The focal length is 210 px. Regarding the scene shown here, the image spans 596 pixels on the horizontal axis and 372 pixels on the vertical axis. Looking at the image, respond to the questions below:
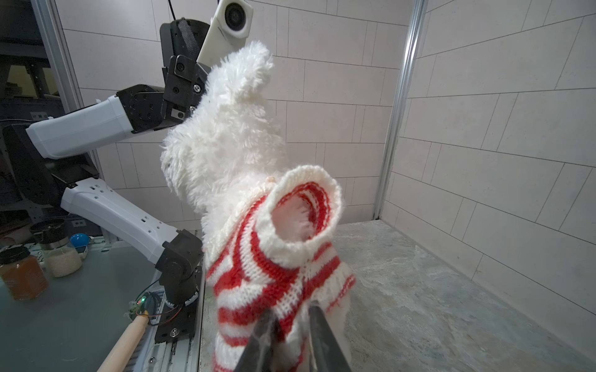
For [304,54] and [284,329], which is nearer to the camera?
[284,329]

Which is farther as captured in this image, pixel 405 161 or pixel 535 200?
pixel 405 161

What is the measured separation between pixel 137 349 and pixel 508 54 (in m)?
1.006

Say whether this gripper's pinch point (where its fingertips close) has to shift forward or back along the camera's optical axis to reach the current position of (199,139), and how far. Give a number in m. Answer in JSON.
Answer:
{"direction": "forward", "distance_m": 0.063}

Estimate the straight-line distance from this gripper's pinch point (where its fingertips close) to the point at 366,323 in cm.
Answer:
44.8

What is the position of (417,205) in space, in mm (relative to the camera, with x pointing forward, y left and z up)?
(774, -481, -20)

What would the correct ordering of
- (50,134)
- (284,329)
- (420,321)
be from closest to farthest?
(284,329) → (50,134) → (420,321)

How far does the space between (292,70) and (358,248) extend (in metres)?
0.598

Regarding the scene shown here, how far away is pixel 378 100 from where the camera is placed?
80.0 cm

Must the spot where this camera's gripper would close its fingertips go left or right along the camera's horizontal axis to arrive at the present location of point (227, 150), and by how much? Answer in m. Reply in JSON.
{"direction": "left", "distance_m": 0.043}

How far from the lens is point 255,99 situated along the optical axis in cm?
16.1

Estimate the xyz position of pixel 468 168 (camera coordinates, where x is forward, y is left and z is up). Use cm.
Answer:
(60.5, -52.6, 8.6)

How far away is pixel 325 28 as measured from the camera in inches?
26.68

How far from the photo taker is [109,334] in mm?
408

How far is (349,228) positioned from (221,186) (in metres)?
0.747

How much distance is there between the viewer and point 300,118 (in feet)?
2.451

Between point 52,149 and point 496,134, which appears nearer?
point 52,149

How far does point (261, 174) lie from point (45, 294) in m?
0.678

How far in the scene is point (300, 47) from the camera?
2.221 feet

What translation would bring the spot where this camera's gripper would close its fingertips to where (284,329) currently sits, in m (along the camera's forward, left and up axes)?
(-0.010, 0.000, 0.002)

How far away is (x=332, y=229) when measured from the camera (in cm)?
10.0

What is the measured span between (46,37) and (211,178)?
0.722 meters

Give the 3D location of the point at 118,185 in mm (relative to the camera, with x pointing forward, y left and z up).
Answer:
(658, 530, 45)

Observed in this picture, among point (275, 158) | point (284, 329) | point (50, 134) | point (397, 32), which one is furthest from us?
point (397, 32)

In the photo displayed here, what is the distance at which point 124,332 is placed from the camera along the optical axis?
384 millimetres

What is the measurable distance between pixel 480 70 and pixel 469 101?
0.230ft

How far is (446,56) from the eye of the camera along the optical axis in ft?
2.099
